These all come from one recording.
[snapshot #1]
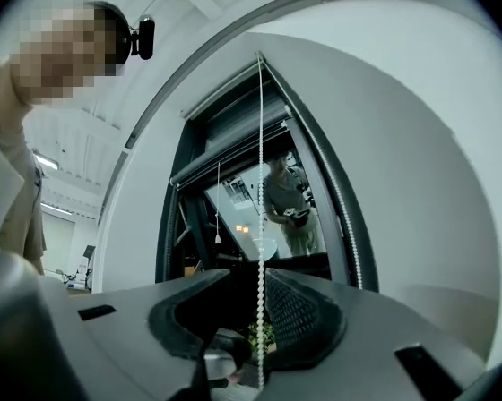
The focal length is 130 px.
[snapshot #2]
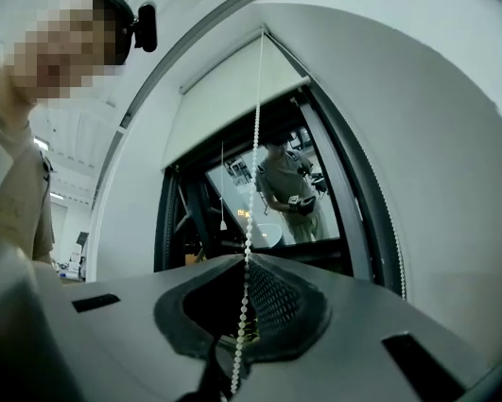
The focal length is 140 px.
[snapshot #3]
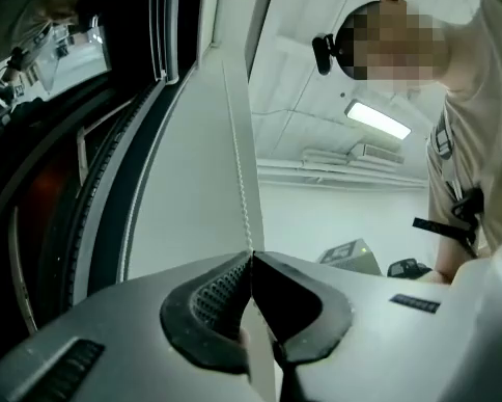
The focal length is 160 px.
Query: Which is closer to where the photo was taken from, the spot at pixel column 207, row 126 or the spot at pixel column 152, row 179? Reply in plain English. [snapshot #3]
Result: Between the spot at pixel column 207, row 126 and the spot at pixel column 152, row 179, the one that comes first in depth is the spot at pixel column 152, row 179.
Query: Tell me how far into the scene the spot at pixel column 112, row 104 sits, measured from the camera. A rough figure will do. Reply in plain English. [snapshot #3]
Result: The z-distance from the camera to the spot at pixel column 112, row 104 is 10 inches.
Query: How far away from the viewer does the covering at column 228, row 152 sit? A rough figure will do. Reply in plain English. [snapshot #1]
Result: From the lens, the covering at column 228, row 152 is about 22 inches away.
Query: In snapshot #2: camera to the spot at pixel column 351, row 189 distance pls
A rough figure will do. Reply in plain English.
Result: The camera is separated from the spot at pixel column 351, row 189 by 10 inches.
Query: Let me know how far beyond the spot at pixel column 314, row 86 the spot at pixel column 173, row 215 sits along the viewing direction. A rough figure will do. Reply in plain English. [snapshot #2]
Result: The difference in camera distance, the spot at pixel column 173, row 215 minus the spot at pixel column 314, row 86, is 14 inches.
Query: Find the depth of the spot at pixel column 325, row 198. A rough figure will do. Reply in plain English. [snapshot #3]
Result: The camera is separated from the spot at pixel column 325, row 198 by 93 inches.
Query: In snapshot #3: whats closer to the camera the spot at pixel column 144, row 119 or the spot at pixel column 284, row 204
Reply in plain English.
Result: Of the spot at pixel column 284, row 204 and the spot at pixel column 144, row 119, the one nearer the lens is the spot at pixel column 144, row 119.
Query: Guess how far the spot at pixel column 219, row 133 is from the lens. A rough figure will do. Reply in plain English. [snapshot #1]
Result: The distance between the lens and the spot at pixel column 219, row 133 is 45 inches.
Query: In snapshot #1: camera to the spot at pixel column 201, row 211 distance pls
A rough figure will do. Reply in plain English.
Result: The distance from the camera to the spot at pixel column 201, row 211 is 32 inches.
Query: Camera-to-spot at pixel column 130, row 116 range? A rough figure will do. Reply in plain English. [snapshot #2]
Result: The spot at pixel column 130, row 116 appears at a camera distance of 48 inches.
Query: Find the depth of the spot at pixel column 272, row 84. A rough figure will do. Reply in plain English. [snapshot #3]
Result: Judging by eye, the spot at pixel column 272, row 84 is 49 inches from the camera.
